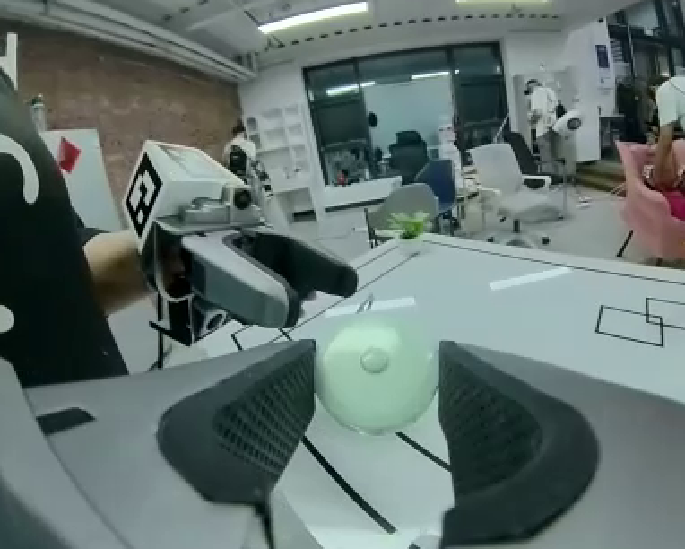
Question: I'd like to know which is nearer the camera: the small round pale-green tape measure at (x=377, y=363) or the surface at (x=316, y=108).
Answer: The small round pale-green tape measure at (x=377, y=363), I think.

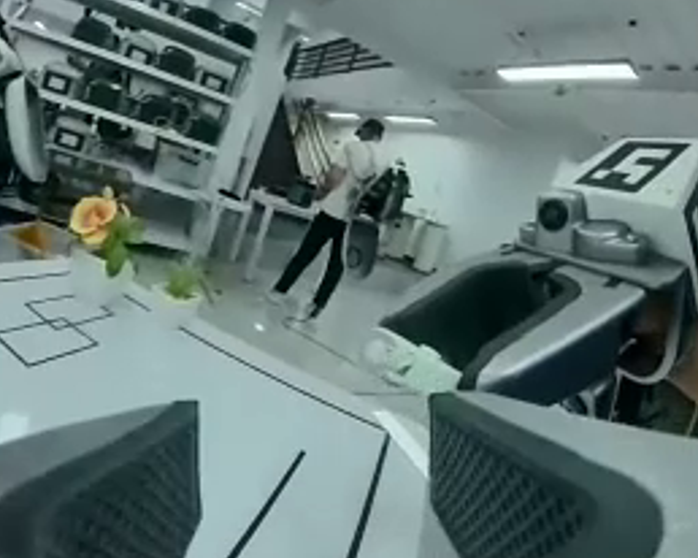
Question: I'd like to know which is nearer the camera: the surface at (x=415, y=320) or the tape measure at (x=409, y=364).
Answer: The tape measure at (x=409, y=364), I think.

